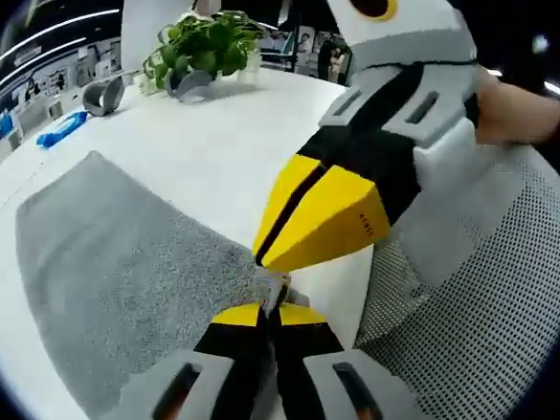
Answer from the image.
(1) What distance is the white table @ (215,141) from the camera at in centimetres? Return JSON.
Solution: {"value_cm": 29}
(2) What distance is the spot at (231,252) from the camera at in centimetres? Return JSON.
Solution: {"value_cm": 14}
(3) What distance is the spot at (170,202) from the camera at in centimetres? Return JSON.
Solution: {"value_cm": 18}
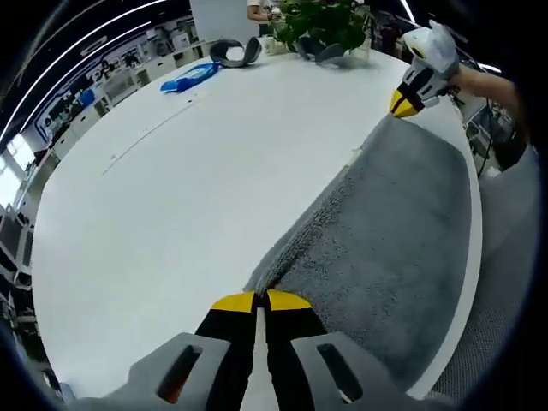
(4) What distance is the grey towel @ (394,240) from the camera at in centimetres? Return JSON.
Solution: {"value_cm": 13}
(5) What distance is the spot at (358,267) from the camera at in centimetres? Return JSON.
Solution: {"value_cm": 12}
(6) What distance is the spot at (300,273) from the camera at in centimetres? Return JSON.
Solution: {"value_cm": 12}
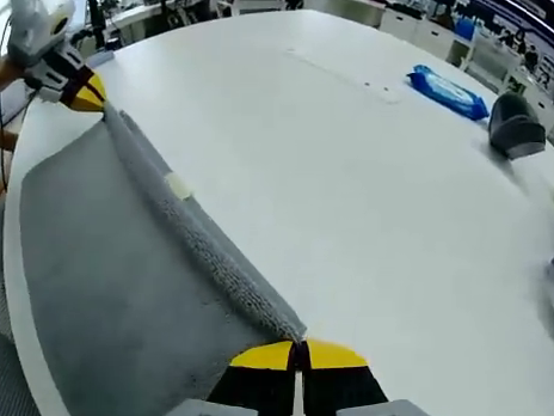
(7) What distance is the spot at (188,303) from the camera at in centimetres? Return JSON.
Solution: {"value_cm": 15}
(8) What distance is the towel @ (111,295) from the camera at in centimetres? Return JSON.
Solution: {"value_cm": 15}
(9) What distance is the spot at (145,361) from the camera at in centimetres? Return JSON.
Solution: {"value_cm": 12}
